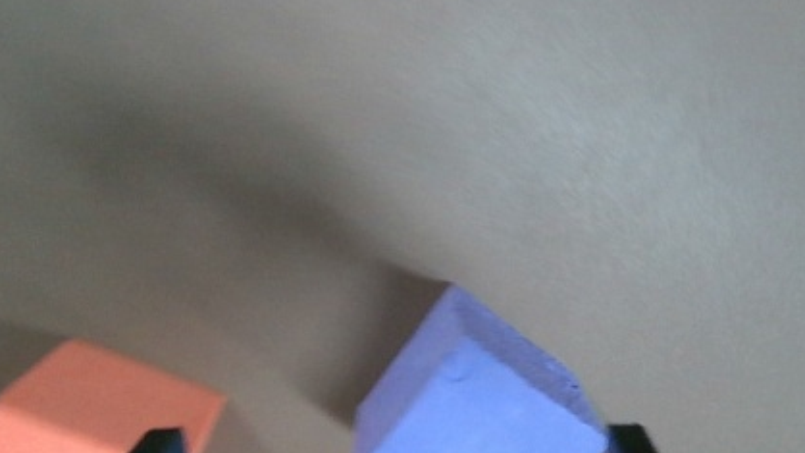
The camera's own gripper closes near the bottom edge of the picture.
With respect to the fingers, the purple block at (478, 432) is located on the right.
In image space, the end effector points at the orange block at (51, 438) after moving down.
Centering the tool tip on the orange block at (51, 438) calls for a sideways translation of 4.1 inches left.
The picture puts the purple block at (478, 432) at a depth of 8.8 inches.
Measured along the approach axis, the fingertips are short of the orange block at (51, 438) by 2.0 inches.
